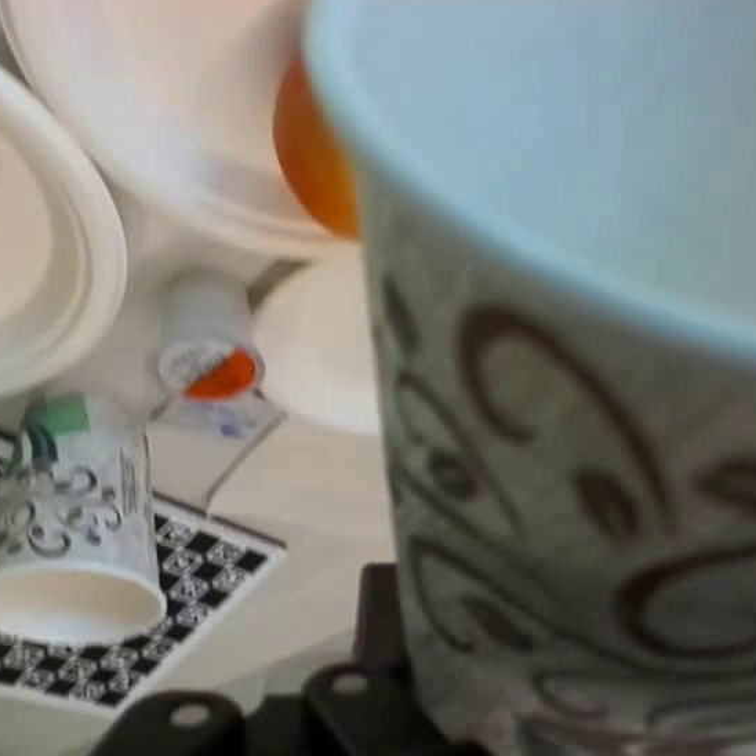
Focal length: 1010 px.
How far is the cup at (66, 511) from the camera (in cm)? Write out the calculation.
True size ≈ 13.1 cm
Opposite edges: (66, 393), (66, 643)
Size in the image = 643 - 393 = 250 px
Depth = focal length × true size / size in the image = 1010 × 13.1 / 250 = 52.9 cm
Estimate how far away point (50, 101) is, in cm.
35.9
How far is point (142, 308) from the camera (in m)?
0.47
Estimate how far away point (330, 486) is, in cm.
62.0
